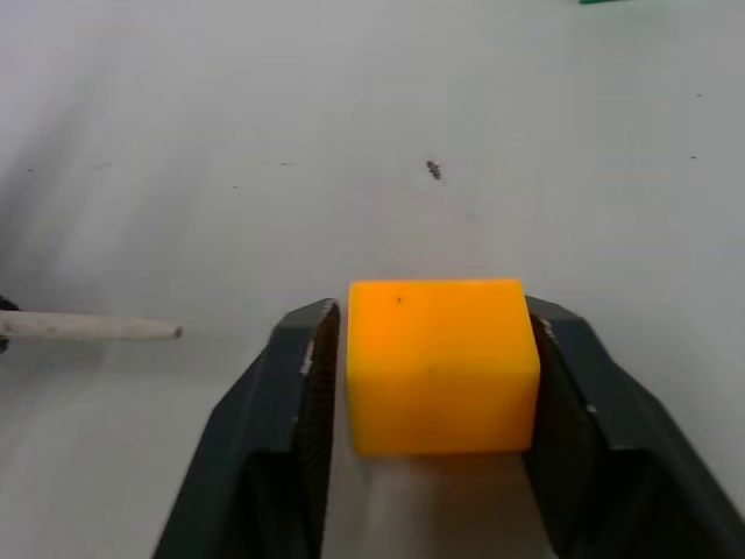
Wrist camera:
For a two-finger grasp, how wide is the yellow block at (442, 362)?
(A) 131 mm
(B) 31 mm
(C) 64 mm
B
